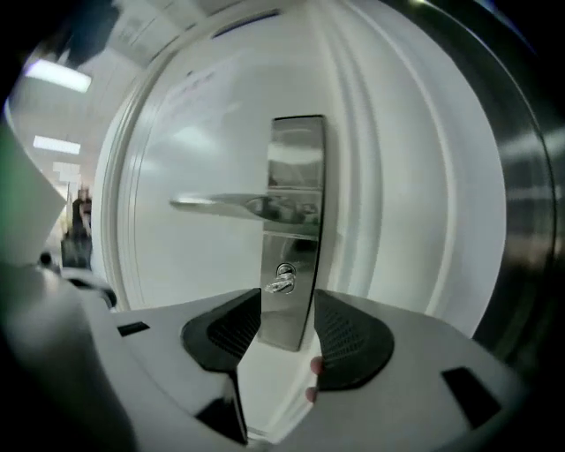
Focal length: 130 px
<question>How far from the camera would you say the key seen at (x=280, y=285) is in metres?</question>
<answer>0.152</answer>
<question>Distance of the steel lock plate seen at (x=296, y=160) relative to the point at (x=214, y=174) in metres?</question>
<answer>0.127</answer>
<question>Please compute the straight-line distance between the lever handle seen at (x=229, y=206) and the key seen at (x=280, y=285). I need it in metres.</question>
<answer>0.108</answer>
